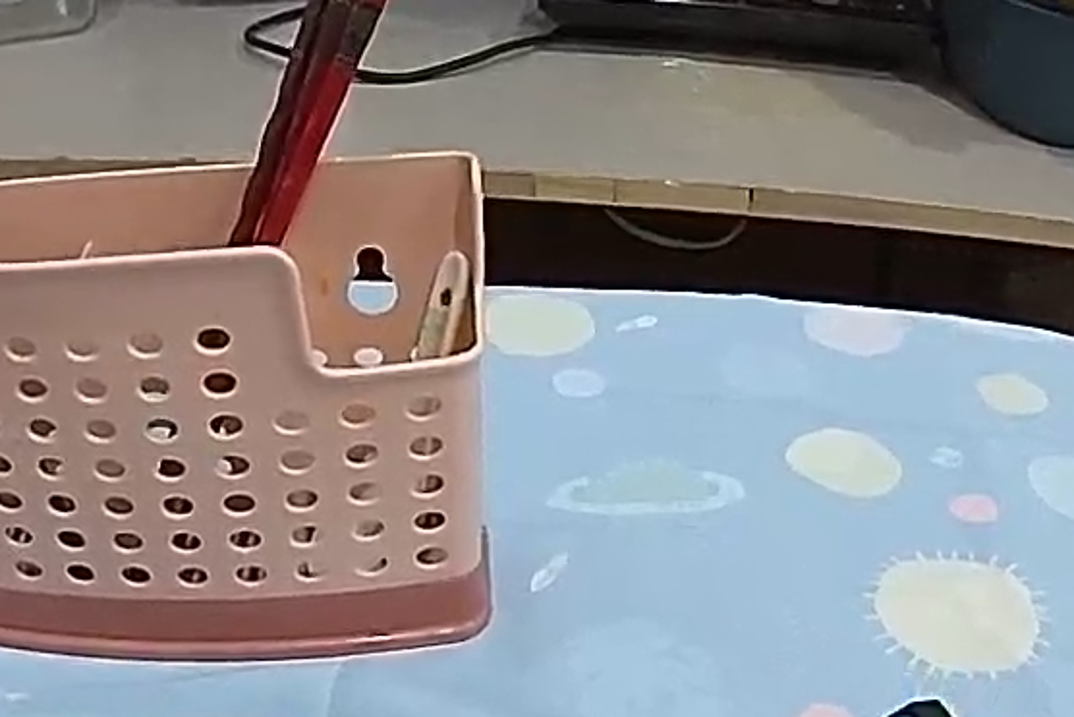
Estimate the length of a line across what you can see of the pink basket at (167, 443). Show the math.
True size ≈ 16.0 cm
Edges: (162, 171), (189, 657)
Size in the image = √((189 - 162)² + (657 - 171)²) = 487 px
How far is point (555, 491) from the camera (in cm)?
45.3
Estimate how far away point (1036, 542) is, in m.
0.41
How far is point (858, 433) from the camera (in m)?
0.47
